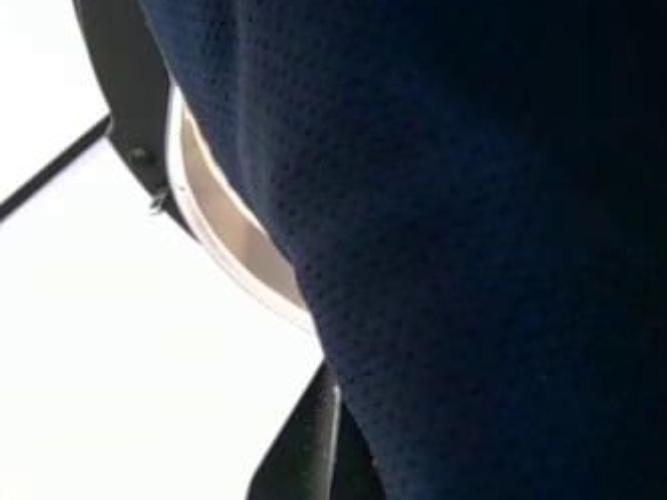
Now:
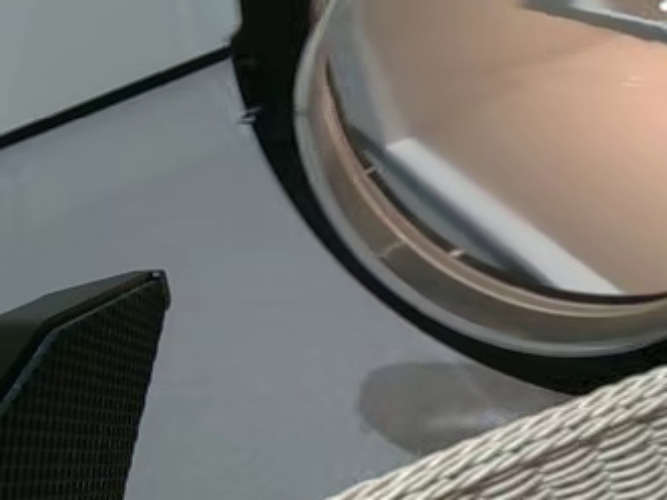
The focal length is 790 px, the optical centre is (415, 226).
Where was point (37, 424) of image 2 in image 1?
on the gripper
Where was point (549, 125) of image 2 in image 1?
hidden
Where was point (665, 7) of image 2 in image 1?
out of view
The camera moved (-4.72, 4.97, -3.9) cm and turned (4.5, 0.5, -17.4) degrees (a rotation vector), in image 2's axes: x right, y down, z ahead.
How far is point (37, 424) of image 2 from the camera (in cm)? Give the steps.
Same point in image 1: it moves with the camera, so can't triangulate
Depth by eye ≈ 7.6 cm
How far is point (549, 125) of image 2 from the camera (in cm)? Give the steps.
Same point in image 1: hidden, so can't triangulate
Depth by eye ≈ 39.5 cm
